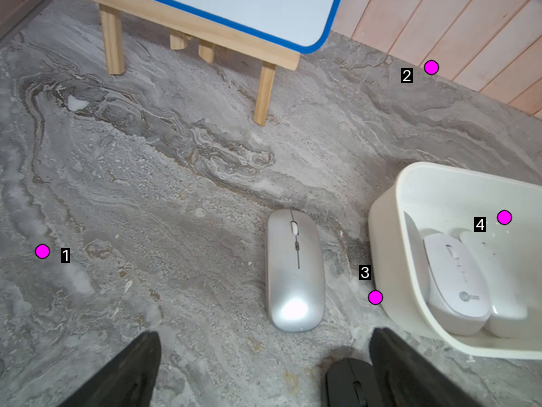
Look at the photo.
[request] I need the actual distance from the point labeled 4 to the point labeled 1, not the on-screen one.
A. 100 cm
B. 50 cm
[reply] B
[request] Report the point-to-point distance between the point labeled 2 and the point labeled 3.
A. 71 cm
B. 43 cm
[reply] B
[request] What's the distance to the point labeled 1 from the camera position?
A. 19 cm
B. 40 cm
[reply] A
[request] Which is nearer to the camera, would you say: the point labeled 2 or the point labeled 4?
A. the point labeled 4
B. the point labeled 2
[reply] A
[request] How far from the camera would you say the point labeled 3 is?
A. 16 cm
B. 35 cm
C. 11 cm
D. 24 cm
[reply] D
